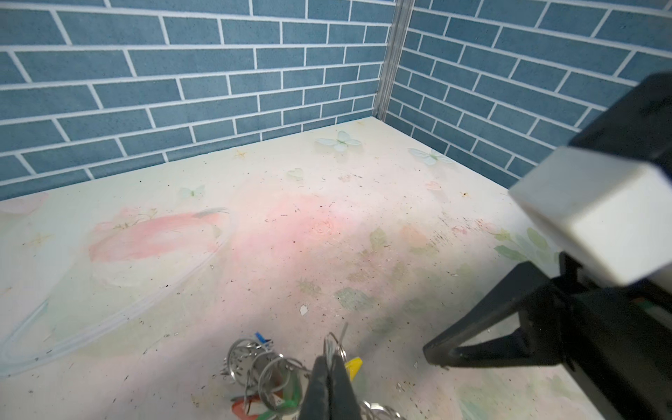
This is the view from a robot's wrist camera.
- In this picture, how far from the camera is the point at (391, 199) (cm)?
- around 46.0 centimeters
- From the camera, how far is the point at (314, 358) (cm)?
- around 25.1 centimeters
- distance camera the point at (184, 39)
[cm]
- around 40.5 centimeters
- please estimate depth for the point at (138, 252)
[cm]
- around 32.1 centimeters
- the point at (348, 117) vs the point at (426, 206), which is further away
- the point at (348, 117)
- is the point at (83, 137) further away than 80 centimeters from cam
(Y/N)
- N
